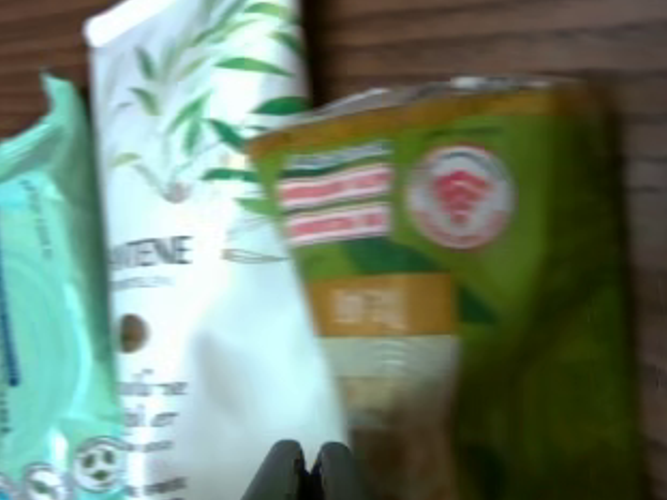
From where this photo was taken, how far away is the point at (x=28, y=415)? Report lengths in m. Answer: Close to 0.173 metres.
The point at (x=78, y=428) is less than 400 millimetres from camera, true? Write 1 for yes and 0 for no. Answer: 1
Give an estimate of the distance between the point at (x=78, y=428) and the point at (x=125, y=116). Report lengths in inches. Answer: The distance is about 3.0 inches.
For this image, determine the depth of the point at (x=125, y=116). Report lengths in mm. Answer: 160 millimetres or so.
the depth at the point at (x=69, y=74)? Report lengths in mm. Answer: The camera is 201 millimetres from the point at (x=69, y=74).
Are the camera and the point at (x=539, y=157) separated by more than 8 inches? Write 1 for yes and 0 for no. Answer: 0
